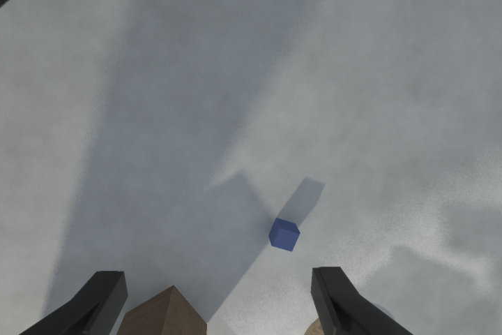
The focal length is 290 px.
Operator: Would the cube at [284, 234] remain out ahead of the end effector after it moves 7 cm forward? Answer yes or no.
Robot: Yes
Operator: you're the gripper. is the spot at [5, 236] less than 50 cm from your fingertips? Answer yes or no.
Robot: Yes
Operator: In order to align with the spot at [305, 288], should the arm translate left or right?
Robot: right
Operator: How much should the hand move up or down, in its own frame, to line up with the spot at [305, 288] (cm)? Digits only. Count down as positive.
Robot: +12.8
Operator: Is the target, the cube at [284, 234], left or right of where the fingers are?
Robot: right
Operator: Does the spot at [372, 280] lie on the left-hand or right-hand side of the gripper?
Robot: right
